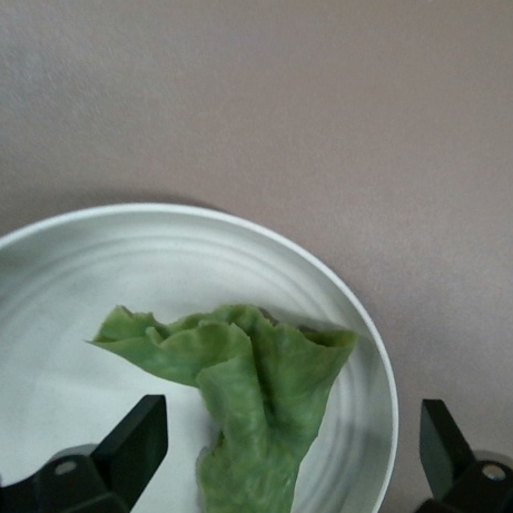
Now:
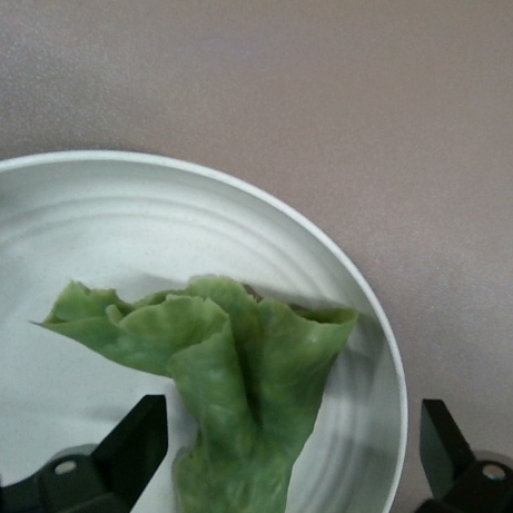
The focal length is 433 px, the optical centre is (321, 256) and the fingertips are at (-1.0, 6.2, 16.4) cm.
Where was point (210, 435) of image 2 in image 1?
[233, 438]
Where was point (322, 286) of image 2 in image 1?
[327, 311]
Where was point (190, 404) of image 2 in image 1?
[215, 411]
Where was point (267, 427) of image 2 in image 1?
[280, 431]
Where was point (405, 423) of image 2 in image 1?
[396, 429]
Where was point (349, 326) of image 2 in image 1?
[350, 348]
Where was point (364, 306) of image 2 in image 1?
[363, 329]
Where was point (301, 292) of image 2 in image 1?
[309, 315]
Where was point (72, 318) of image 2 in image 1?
[117, 338]
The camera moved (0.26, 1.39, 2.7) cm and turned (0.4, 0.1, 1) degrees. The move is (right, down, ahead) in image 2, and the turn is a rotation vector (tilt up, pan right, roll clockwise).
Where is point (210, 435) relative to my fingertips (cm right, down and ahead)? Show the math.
In image 1: (233, 438)
Lens distortion: small
Corrected for the turn = (233, 438) rotated by (-0.4, -0.1, -1) degrees = (235, 443)
Disparity in x = 235 - 210 = 25 px
Pixels from centre = 235 - 321 = -86 px
Depth = (focal length * move right - pixels from centre * move ahead) / disparity = (433 * 0.26 - (-86) * 2.7) / 25 = (112.58 - (-232.2)) / 25 = 344.78 / 25 = 13.8 cm
Right of the camera = (x - centre x) * depth / focal length = (210 - 321) * 13.8 / 433 = -3.5 cm
Down from the camera = (y - centre y) * depth / focal length = (435 - 256) * 13.8 / 433 = 5.7 cm
From the fingertips = (right, down, depth) - fingertips = (-3.5, 5.7, 13.8) - (-1.0, 6.2, 16.4) = (-2.5, -0.5, -2.6) cm
Would closing now pinch that exact spot? maybe
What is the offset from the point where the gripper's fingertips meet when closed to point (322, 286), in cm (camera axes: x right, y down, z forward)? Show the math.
In image 1: (327, 311)
Lens distortion: small
Corrected for the turn = (327, 311) rotated by (-0.4, -0.1, -1) degrees = (327, 314)
Disparity in y = 314 - 286 = 28 px
Pixels from centre = 314 - 256 = 58 px
Depth = (focal length * move down - pixels from centre * move ahead) / disparity = (433 * 1.39 - 58 * 2.7) / 28 = (601.87 - 156.6) / 28 = 445.27 / 28 = 15.9 cm
Right of the camera = (x - centre x) * depth / focal length = (322 - 321) * 15.9 / 433 = 0.0 cm
Down from the camera = (y - centre y) * depth / focal length = (286 - 256) * 15.9 / 433 = 1.1 cm
From the fingertips = (right, down, depth) - fingertips = (0.0, 1.1, 15.9) - (-1.0, 6.2, 16.4) = (1.0, -5.1, -0.5) cm
Would closing now pinch that exact spot? no
